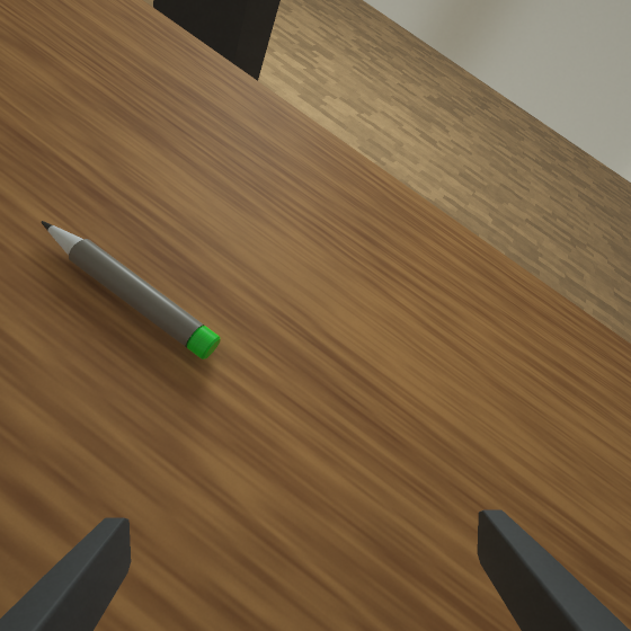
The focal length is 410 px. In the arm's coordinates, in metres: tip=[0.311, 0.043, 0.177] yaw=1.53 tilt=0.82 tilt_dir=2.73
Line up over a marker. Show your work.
Marker: at (136, 292)
Where the gripper would land if lowered straight down: (220, 580)
Offset right in the image ~ -0.057 m
Offset up in the image ~ 0.116 m
Image right, in the arm's axes = (cos(yaw), sin(yaw)) = (cos(1.53), sin(1.53)) = (0.041, 0.999)
Image up, in the arm's axes = (-sin(yaw), cos(yaw)) = (-0.999, 0.041)
Move = offset right * image right + offset up * image up = -0.057 * (0.041, 0.999) + 0.116 * (-0.999, 0.041) = (-0.118, -0.052) m
Goal = tip + move = (0.311, 0.043) + (-0.118, -0.052) = (0.193, -0.009) m
Distance to move = sqrt((-0.118)**2 + (-0.052)**2) = 0.129 m
Lined up already (within 0.02 m)? 0.129 >= 0.02, so no
